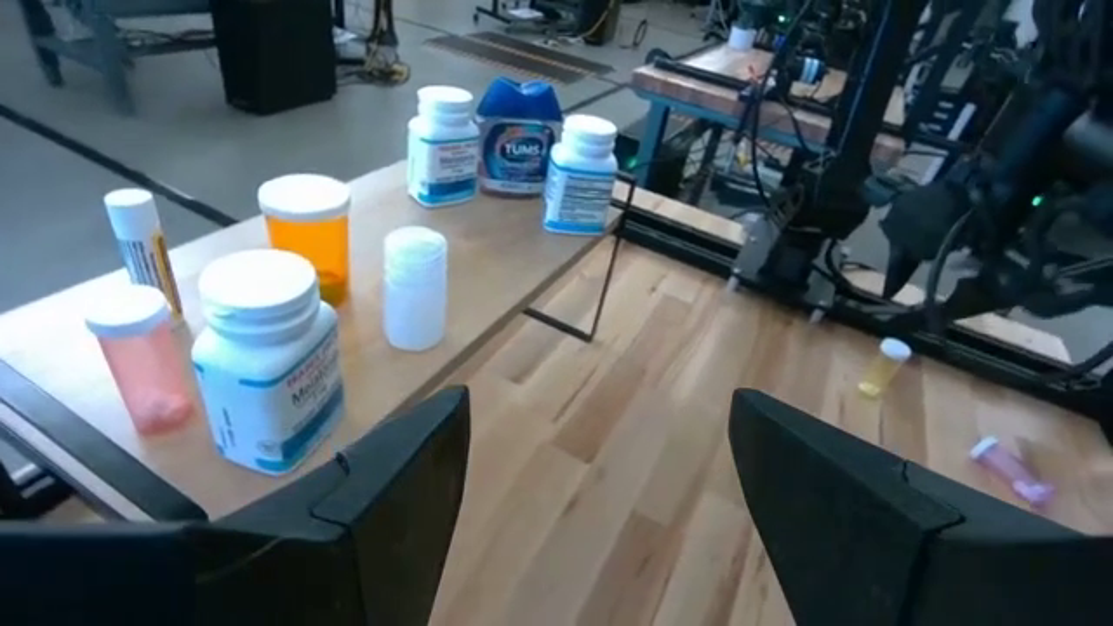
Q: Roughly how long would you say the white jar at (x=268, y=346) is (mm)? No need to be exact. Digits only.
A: 90
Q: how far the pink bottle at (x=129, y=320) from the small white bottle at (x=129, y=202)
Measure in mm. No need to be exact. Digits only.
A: 76
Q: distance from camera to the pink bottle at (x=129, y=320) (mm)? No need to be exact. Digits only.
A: 209
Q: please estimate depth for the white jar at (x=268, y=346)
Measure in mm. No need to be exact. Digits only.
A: 203
